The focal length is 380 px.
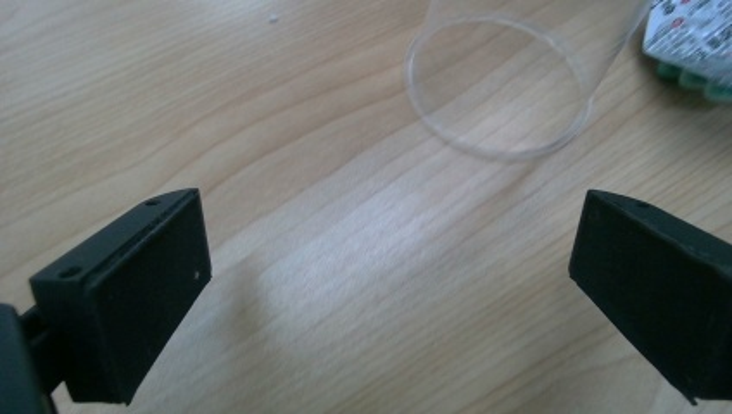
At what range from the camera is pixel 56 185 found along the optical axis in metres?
0.124

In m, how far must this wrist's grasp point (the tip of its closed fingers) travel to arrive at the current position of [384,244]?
0.012

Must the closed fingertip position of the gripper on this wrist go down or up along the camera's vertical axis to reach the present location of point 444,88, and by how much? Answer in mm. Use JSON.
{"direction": "up", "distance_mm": 47}

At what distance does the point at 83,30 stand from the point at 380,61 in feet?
0.402

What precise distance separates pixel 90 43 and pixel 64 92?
0.081ft

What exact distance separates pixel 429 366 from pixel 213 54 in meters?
0.138

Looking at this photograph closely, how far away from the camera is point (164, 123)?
134mm

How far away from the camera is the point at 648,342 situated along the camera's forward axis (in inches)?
2.77

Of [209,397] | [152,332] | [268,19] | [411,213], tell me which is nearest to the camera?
[152,332]

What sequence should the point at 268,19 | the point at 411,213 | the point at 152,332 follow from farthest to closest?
the point at 268,19 → the point at 411,213 → the point at 152,332

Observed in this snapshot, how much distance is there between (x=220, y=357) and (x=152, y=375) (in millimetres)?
18

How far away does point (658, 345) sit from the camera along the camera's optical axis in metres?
0.068

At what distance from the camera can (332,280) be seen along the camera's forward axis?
4.41 inches

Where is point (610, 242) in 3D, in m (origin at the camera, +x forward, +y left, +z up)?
(0.078, -0.051, -0.007)

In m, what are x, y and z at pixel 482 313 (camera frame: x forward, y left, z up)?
(0.108, -0.034, -0.031)

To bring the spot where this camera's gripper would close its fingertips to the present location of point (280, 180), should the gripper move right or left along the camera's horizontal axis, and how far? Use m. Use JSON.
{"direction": "left", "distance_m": 0.038}

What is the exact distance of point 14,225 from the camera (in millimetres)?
118

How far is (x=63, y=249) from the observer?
0.378ft

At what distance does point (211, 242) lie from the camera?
0.382ft

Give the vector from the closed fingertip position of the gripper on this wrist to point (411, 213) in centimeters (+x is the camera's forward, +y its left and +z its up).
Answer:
(0.9, -0.5, 0.0)

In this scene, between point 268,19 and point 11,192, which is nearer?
point 11,192

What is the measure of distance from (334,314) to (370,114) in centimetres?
7.1

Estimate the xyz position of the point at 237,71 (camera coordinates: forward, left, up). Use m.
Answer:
(0.144, 0.050, 0.052)

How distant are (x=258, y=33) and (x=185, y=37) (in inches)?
1.15

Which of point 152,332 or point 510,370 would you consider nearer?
point 152,332

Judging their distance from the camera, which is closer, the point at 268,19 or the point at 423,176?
the point at 423,176

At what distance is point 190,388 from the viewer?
0.100m
